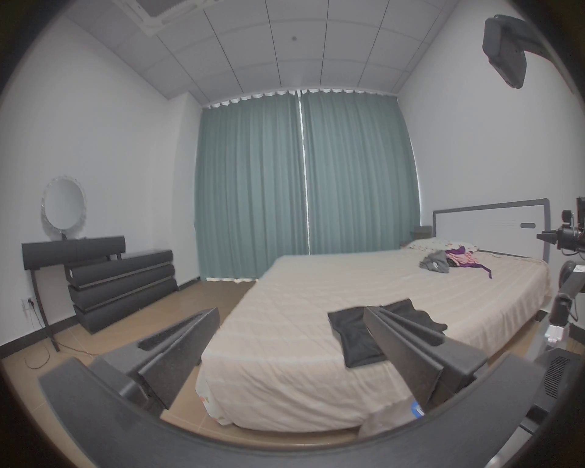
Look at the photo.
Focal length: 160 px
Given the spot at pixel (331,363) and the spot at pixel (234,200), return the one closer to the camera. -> The spot at pixel (331,363)
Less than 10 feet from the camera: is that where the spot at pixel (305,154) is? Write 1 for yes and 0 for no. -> 1
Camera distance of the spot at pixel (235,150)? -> 6.7 feet
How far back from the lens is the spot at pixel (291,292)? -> 2.4 feet
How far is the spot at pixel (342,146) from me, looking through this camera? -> 6.4 feet
